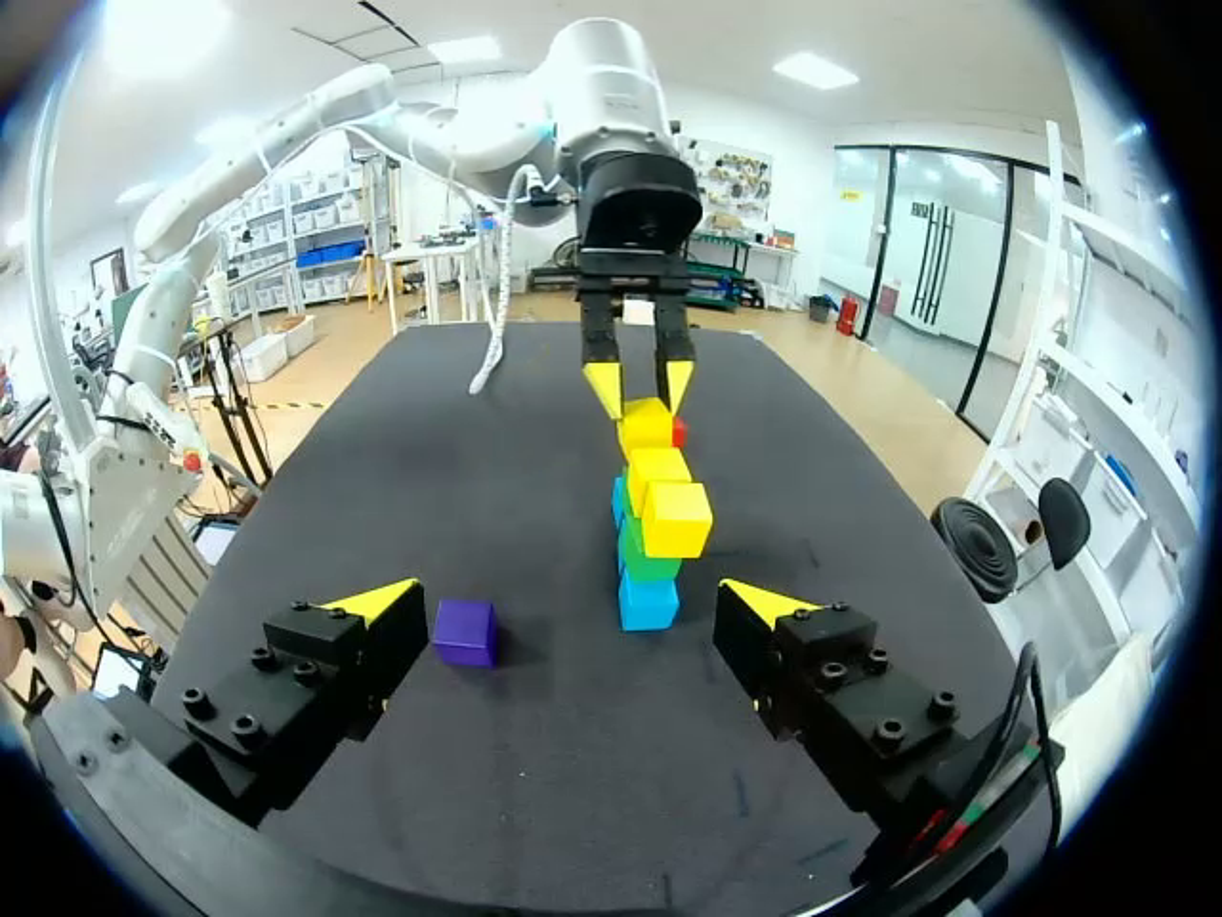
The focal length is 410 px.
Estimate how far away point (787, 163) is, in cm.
339.3
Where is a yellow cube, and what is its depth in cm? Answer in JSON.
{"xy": [676, 520], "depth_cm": 19.2}
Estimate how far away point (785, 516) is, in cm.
32.0
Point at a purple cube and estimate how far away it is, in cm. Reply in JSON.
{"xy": [464, 635], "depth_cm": 19.1}
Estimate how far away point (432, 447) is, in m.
0.38
